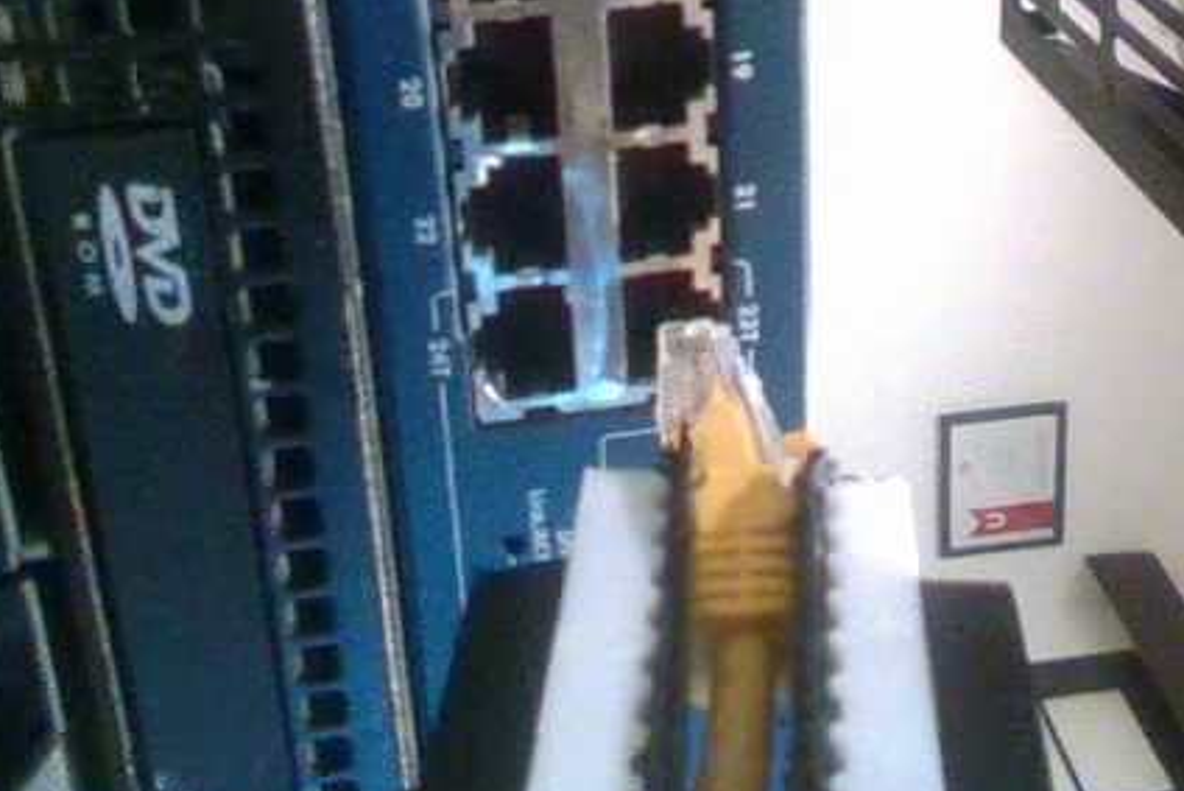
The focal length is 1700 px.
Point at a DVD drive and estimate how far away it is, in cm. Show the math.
Location: (129, 406)
Edge pixels: (83, 490), (245, 465)
Apparent size = sqrt((245 - 83)^2 + (490 - 465)^2) = 164 px
Actual size ≈ 1.4 cm
Distance from the camera = focal length * actual size / apparent size = 1700 * 1.4 / 164 = 14.5 cm
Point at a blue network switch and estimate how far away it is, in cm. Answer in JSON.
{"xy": [406, 166], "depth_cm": 16.0}
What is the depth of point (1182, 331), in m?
3.415
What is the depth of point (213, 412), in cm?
15.5
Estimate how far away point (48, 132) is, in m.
0.143
